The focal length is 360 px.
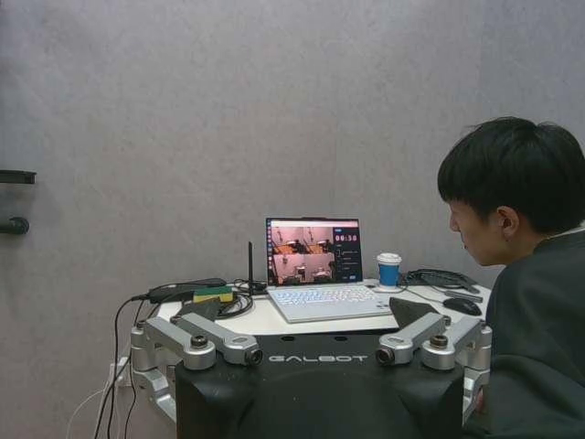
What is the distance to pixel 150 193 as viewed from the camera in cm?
128.1

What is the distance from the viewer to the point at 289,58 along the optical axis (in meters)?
1.340

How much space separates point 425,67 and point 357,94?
1.057 ft

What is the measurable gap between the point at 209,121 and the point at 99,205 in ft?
1.612

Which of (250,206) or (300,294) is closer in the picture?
(300,294)

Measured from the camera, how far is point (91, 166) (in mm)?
1232

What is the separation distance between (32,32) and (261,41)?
75.4 centimetres

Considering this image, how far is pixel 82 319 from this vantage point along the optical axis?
4.176 ft

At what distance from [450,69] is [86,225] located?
155.0 centimetres

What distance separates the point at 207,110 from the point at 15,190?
0.703m

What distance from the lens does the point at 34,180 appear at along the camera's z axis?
1.172 m

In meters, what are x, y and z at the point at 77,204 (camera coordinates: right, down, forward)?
(-0.733, -0.062, 1.234)

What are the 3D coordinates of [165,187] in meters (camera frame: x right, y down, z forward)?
(-0.442, -0.127, 1.291)

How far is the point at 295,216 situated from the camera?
140.5 cm

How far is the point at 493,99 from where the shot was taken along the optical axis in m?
1.439

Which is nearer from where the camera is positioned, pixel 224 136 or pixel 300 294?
pixel 300 294

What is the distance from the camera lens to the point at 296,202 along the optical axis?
1.398 meters

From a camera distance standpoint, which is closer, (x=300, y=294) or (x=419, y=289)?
(x=300, y=294)

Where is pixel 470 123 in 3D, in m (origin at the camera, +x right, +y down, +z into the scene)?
(0.767, -0.414, 1.495)

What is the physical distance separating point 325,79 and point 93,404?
150.3 cm

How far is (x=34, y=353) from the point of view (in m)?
1.250
